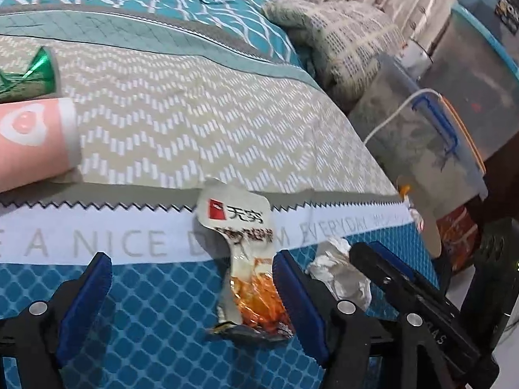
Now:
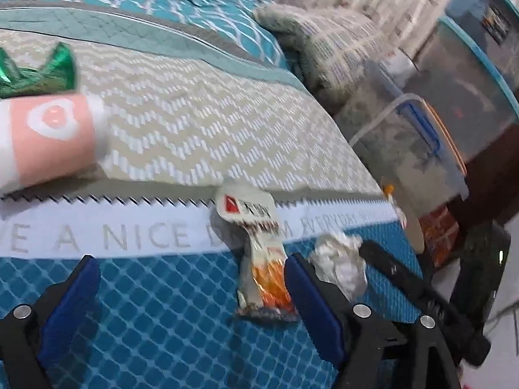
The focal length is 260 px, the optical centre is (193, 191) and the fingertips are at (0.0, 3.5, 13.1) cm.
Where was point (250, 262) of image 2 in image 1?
[230, 274]
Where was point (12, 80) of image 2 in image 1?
out of view
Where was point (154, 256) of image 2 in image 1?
[125, 264]
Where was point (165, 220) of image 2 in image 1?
[142, 226]
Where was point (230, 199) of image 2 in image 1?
[216, 203]
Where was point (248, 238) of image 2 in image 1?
[231, 247]
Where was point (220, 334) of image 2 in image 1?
[193, 352]
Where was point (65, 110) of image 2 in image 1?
[36, 115]
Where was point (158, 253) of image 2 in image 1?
[130, 261]
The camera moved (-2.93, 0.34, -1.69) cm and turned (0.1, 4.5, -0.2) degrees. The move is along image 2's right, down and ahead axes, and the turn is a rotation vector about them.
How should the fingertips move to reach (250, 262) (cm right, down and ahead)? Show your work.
Match in image 1: (230, 274)
Lens distortion: small
Without the rotation = (230, 274) rotated by (-0.1, -4.5, 0.2) degrees = (209, 274)
Shift in x = 209 - 250 = -41 px
Pixels from centre = 209 - 193 = 16 px
Depth = (focal length × move right - pixels from centre × move ahead) / shift = (260 × (-2.93) - 16 × (-1.69)) / (-41) = (-761.8 - (-27.04)) / (-41) = -734.76 / (-41) = 17.9 cm
Right of the camera ≈ 4.1 cm
Down from the camera ≈ 5.1 cm
From the fingertips = (right, down, depth) - fingertips = (4.1, 5.1, 17.9) - (0.0, 3.5, 13.1) = (4.1, 1.6, 4.8) cm
Between the fingers? no
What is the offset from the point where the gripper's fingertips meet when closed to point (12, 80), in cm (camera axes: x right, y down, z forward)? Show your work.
Match in image 1: out of view, so can't triangulate
Depth by eye ≈ 14.9 cm
Right of the camera ≈ -13.8 cm
Down from the camera ≈ -8.5 cm
From the fingertips = (right, down, depth) - fingertips = (-13.8, -8.5, 14.9) - (0.0, 3.5, 13.1) = (-13.8, -12.0, 1.8) cm
Between the fingers? no
